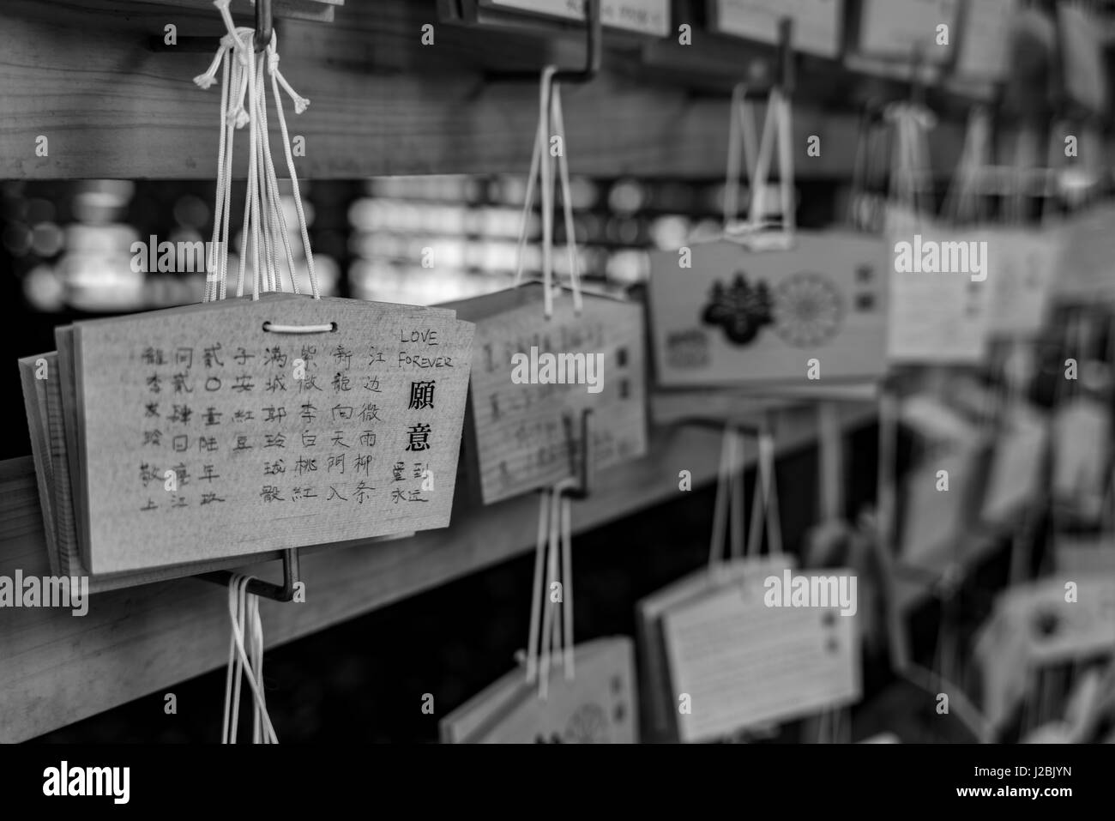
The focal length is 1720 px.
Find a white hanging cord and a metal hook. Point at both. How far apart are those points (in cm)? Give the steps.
White hanging cord: at (221, 177), depth: about 57.6 cm
Metal hook: at (262, 584), depth: about 60.3 cm
Gap in the image plane: about 14.0 cm
Depth gap = 60.3 - 57.6 = 2.7 cm
Total distance = sqrt(gap in the image plane^2 + depth gap^2) = sqrt(14.0^2 + 2.7^2) = 14.3 cm
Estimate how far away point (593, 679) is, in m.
0.791
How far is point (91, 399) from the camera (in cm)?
51.6
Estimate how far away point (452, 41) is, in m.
0.721
